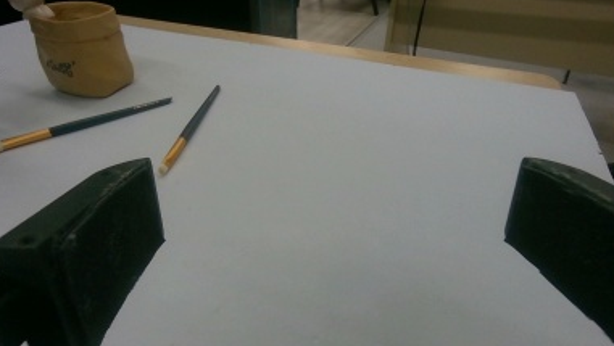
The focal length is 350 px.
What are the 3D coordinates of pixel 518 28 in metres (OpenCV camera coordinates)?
(0.816, -0.561, 1.347)

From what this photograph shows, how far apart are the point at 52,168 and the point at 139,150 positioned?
6.4 centimetres

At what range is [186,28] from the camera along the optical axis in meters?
0.619

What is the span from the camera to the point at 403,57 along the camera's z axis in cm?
51.3

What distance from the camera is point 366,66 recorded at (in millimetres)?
433

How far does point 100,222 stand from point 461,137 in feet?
0.980

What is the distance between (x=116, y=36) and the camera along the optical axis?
13.94 inches

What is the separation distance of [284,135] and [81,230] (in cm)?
25.3

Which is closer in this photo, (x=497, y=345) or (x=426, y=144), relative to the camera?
(x=497, y=345)

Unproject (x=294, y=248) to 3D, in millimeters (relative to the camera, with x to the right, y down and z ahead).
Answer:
(-8, 46, 210)

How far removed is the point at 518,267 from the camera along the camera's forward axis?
0.643 ft

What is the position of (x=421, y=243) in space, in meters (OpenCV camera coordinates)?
(0.070, 0.043, 0.212)

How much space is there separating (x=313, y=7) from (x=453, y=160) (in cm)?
355.4

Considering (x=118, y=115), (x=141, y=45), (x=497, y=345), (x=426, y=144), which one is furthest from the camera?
(x=141, y=45)

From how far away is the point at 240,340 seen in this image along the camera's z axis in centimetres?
16.6

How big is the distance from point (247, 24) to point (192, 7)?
0.250 meters

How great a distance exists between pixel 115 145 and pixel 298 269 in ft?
0.659

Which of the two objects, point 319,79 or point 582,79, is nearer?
point 319,79

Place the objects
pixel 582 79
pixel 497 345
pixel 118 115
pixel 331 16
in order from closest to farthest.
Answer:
pixel 497 345 → pixel 118 115 → pixel 582 79 → pixel 331 16

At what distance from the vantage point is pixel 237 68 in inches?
16.82

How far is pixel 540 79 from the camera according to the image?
1.483 feet

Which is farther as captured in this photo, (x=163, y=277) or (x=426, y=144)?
(x=426, y=144)

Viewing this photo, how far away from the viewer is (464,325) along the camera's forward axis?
6.68 inches
